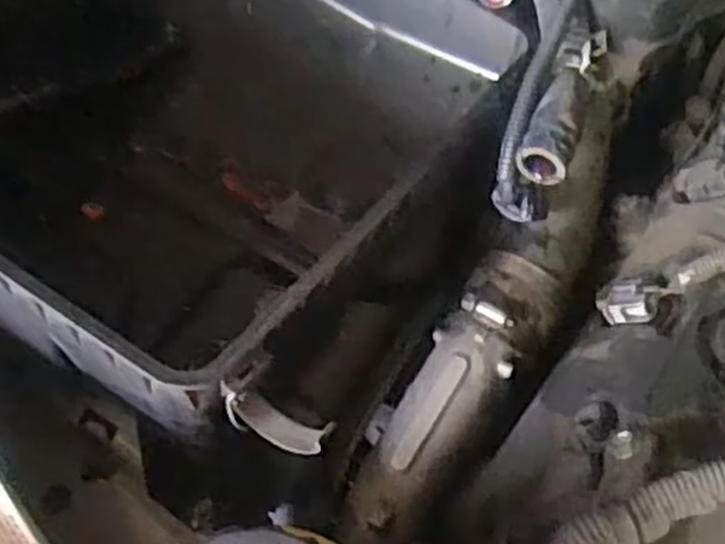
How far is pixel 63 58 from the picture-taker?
2.012 ft

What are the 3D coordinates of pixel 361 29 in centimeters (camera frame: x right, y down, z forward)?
(0.1, -15.7, 60.3)

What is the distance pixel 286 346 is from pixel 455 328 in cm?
10.7

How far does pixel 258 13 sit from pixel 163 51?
0.069 metres

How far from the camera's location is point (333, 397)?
0.548m

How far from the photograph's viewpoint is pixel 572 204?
473 mm

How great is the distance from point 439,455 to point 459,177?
0.186 metres

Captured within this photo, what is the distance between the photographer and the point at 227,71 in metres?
0.613

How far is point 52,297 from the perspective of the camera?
0.374m

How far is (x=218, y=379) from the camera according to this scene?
0.365 meters

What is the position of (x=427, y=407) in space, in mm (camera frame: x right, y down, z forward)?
(35, 72, 463)

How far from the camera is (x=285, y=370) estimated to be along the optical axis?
0.526 m

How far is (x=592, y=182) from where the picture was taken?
0.476 meters

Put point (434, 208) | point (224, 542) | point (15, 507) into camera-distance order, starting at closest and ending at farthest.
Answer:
point (224, 542), point (15, 507), point (434, 208)

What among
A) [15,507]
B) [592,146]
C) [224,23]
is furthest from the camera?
[224,23]

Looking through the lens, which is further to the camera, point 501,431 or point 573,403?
point 501,431

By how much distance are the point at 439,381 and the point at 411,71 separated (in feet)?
0.715

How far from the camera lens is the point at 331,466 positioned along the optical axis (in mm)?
543

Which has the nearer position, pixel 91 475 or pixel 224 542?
pixel 224 542

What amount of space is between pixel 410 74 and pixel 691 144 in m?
0.182

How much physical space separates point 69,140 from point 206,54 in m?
0.108

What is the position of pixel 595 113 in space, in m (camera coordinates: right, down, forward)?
(0.120, -0.080, 0.460)
